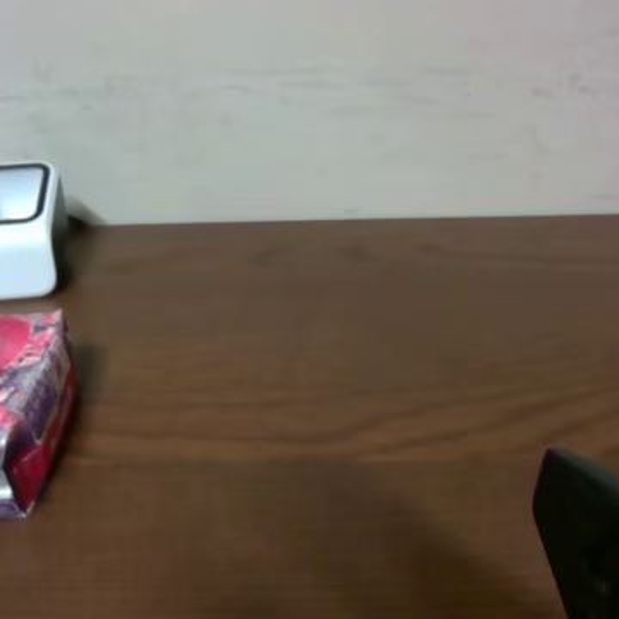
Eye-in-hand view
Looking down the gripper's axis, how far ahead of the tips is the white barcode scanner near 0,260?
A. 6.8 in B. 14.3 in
B

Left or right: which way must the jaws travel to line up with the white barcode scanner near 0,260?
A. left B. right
A

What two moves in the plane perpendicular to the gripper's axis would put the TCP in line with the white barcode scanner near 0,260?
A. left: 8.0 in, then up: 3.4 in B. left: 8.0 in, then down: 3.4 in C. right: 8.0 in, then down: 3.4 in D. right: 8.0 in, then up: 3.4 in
B

